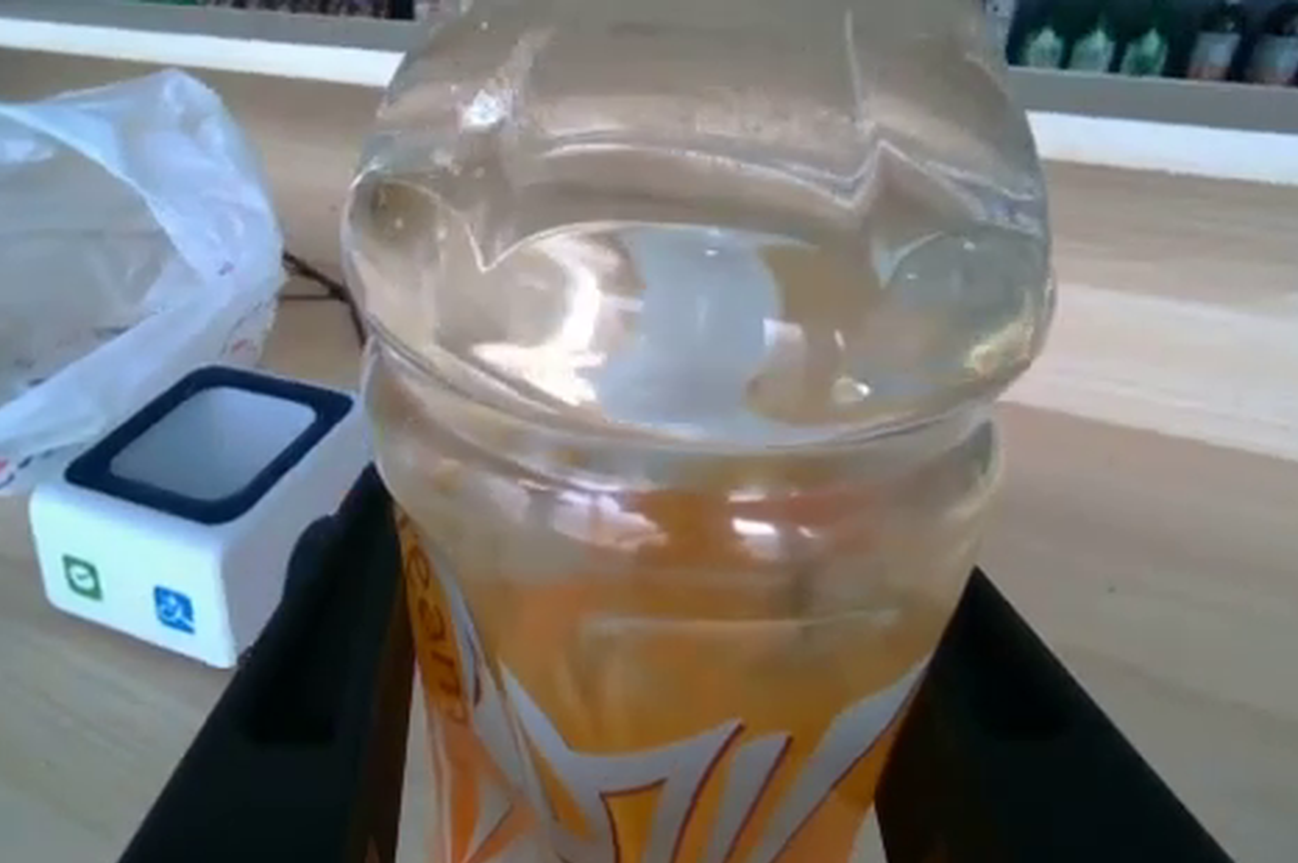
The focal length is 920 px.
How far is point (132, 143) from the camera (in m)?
0.526
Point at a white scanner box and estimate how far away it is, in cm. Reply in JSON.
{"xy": [168, 519], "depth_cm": 35.7}
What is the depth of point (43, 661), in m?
0.374
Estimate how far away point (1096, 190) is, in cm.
48.1
